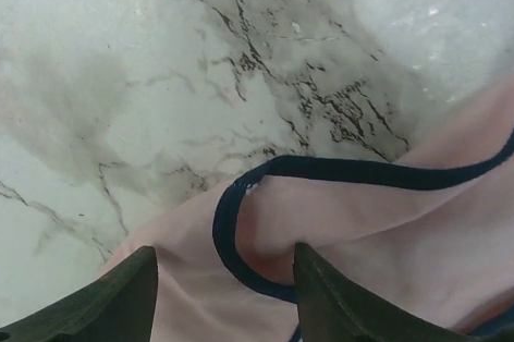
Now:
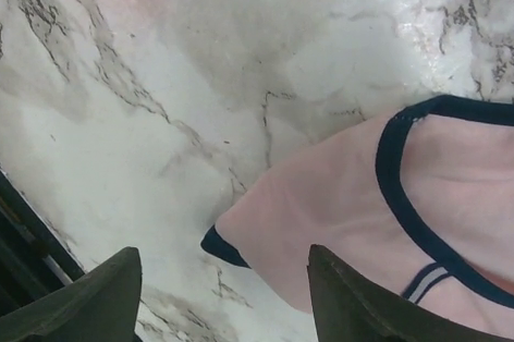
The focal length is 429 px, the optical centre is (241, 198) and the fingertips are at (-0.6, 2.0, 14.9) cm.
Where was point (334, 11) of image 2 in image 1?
[129, 80]
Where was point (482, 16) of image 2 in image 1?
[268, 59]
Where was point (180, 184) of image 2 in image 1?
[56, 258]
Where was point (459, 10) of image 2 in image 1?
[243, 57]
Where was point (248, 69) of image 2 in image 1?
[75, 146]
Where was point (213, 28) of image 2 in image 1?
[32, 115]
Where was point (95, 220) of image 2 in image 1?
out of view
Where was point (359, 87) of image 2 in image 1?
[179, 146]
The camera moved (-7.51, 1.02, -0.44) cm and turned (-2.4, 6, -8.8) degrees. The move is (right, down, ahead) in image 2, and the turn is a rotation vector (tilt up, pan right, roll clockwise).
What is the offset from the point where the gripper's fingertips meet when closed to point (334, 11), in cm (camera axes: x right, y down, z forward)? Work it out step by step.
Same point in image 1: (129, 80)
Lens distortion: small
Without the rotation = (129, 80) rotated by (2.4, -6, 8.8) degrees = (100, 36)
Parallax in x = 100 - 334 = -234 px
Pixels from centre = 100 - 241 = -141 px
Depth = (focal length * move right - pixels from centre * move ahead) / parallax = (429 * (-7.51) - (-141) * (-0.44)) / (-234) = (-3221.79 - 62.04) / (-234) = -3283.83 / (-234) = 14.0 cm
Right of the camera = (x - centre x) * depth / focal length = (334 - 241) * 14.0 / 429 = 3.0 cm
Down from the camera = (y - centre y) * depth / focal length = (11 - 198) * 14.0 / 429 = -6.1 cm
From the fingertips = (right, down, depth) - fingertips = (3.0, -6.1, 14.0) - (-0.6, 2.0, 14.9) = (3.6, -8.1, -0.9) cm
Is that point where the fingertips would close? no
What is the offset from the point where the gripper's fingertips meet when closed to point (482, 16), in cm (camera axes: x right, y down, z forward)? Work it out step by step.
Same point in image 1: (268, 59)
Lens distortion: small
Without the rotation = (268, 59) rotated by (2.4, -6, 8.8) degrees = (246, 42)
Parallax in x = 246 - 482 = -236 px
Pixels from centre = 246 - 241 = 5 px
Depth = (focal length * move right - pixels from centre * move ahead) / parallax = (429 * (-7.51) - 5 * (-0.44)) / (-236) = (-3221.79 - (-2.2)) / (-236) = -3219.59 / (-236) = 13.6 cm
Right of the camera ≈ 7.8 cm
Down from the camera ≈ -5.8 cm
From the fingertips = (right, down, depth) - fingertips = (7.8, -5.8, 13.6) - (-0.6, 2.0, 14.9) = (8.4, -7.8, -1.3) cm
Is that point where the fingertips would close? no
